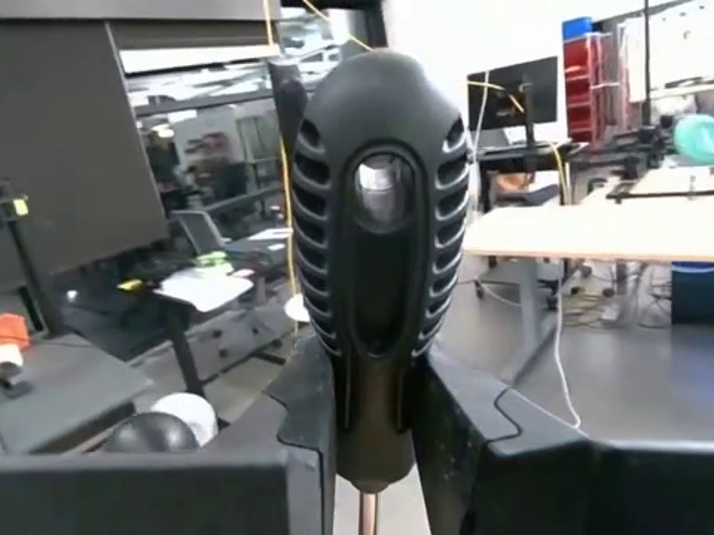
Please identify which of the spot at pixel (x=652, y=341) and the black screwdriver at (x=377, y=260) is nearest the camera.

the black screwdriver at (x=377, y=260)

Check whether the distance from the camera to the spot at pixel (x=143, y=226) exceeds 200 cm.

yes

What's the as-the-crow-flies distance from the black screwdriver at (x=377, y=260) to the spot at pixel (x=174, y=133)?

384 cm

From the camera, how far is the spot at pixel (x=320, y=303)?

8 cm

